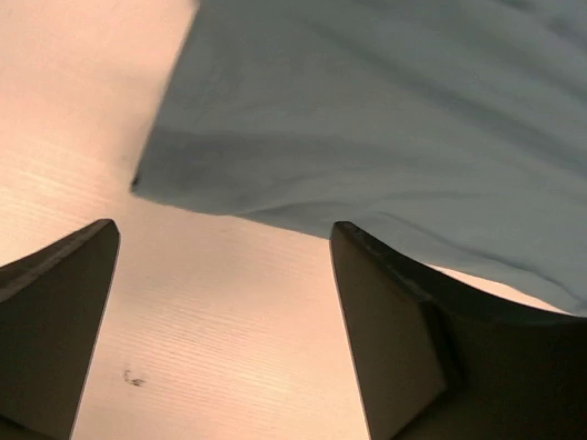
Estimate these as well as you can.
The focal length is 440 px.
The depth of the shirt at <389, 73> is eleven inches.
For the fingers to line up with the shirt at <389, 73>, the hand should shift four inches right.
